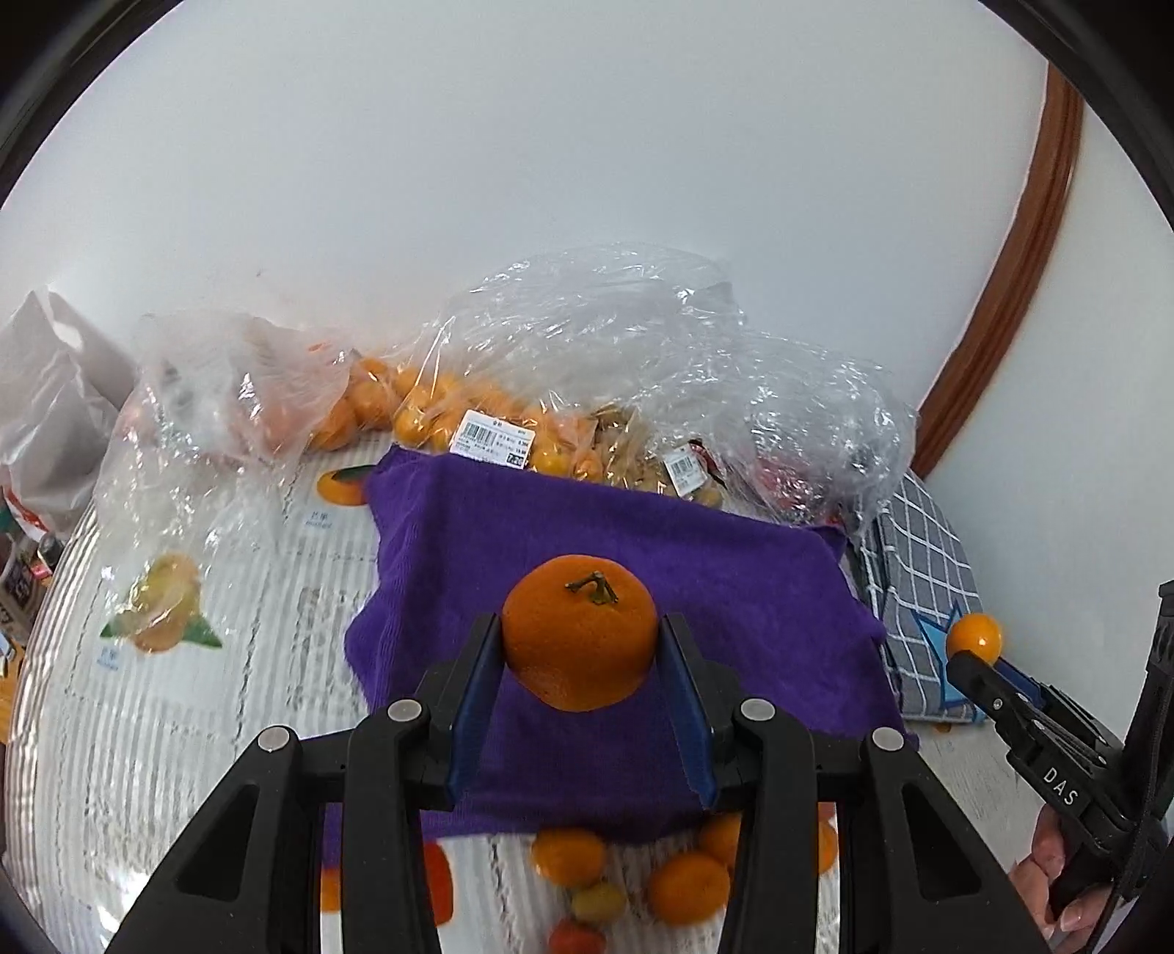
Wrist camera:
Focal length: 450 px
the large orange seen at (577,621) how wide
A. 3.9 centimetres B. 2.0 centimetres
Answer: A
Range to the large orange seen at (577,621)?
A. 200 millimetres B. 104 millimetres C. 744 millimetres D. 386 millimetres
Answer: B
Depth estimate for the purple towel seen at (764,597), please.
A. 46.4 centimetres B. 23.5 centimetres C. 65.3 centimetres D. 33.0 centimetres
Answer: D
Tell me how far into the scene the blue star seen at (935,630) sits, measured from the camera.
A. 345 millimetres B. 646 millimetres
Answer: A
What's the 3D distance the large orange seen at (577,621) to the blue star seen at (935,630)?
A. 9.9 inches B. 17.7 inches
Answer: B
